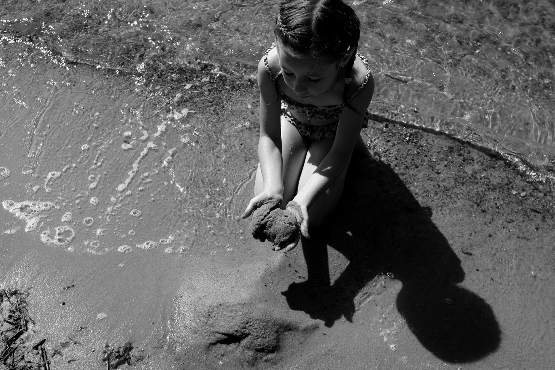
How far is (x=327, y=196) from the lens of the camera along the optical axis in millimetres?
3168

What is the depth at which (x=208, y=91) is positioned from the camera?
4.06 metres

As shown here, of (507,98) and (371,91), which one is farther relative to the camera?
(507,98)

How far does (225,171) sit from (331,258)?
0.92 meters

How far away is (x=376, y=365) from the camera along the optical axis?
2.67 meters

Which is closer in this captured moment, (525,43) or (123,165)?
(123,165)

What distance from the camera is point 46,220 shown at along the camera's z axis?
3.14 m

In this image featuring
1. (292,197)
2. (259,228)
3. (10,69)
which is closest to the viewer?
(259,228)

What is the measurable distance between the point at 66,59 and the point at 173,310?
2451mm

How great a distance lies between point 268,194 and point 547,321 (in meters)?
1.59

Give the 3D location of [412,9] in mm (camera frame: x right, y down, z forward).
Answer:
(1221, -1595, 4929)

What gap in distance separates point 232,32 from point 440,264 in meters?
2.66

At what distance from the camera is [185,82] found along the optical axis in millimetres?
4099

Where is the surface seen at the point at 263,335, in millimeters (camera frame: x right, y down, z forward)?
(-72, 742, 2693)

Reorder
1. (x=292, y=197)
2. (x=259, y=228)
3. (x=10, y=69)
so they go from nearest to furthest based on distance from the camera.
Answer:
(x=259, y=228), (x=292, y=197), (x=10, y=69)

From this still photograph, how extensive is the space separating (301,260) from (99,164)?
1454mm

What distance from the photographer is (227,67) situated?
429 cm

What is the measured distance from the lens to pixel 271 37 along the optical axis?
461 centimetres

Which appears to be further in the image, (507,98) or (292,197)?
(507,98)

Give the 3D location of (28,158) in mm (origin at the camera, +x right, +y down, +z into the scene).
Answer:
(-1601, -169, 3443)

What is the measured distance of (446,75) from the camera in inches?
172

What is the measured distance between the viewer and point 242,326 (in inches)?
106

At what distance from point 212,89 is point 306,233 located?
180 centimetres
